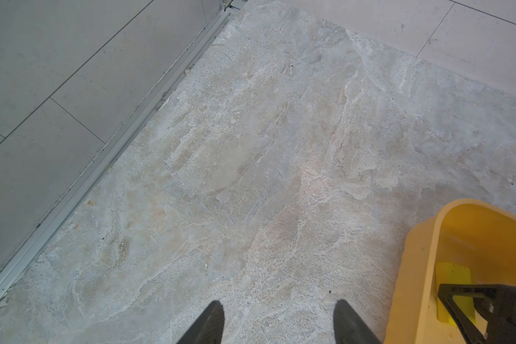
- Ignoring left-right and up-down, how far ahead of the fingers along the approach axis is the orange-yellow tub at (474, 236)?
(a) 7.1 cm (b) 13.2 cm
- (b) 13.2 cm
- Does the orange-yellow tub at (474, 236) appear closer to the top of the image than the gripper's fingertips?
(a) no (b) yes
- (b) yes
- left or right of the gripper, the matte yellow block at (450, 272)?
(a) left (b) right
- (b) right
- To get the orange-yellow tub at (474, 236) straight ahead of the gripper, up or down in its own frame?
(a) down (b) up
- (a) down
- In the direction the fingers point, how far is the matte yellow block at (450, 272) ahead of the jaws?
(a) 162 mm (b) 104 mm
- (b) 104 mm
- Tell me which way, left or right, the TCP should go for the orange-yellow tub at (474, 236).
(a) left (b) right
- (b) right
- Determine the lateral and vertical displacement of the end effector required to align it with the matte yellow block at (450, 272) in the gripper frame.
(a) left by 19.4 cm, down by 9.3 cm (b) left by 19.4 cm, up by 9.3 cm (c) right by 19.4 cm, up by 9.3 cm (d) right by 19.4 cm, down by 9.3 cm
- (d) right by 19.4 cm, down by 9.3 cm
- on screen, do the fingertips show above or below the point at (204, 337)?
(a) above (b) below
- (a) above
